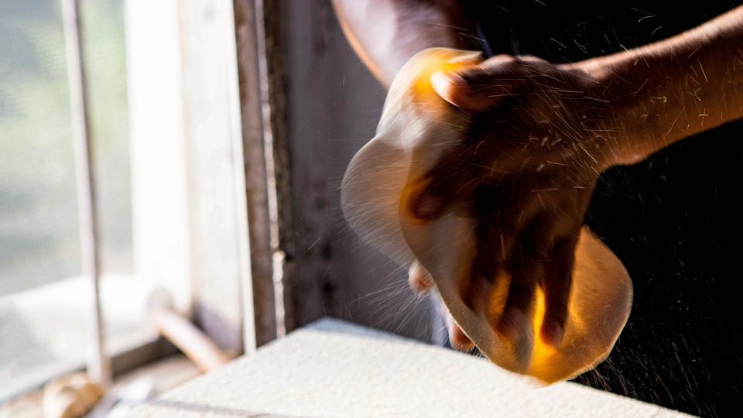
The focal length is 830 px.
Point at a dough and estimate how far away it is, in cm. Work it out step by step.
Pixel: (450, 236)
Endpoints: (378, 125), (592, 366)
Size in pixels = √((592 - 378)² + (366 - 125)²) = 322 px
Actual size ≈ 20.0 cm
Distance = focal length × actual size / size in pixels = 830 × 20.0 / 322 = 51.6 cm
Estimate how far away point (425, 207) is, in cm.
50.4
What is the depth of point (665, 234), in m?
0.675
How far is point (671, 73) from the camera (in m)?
0.521
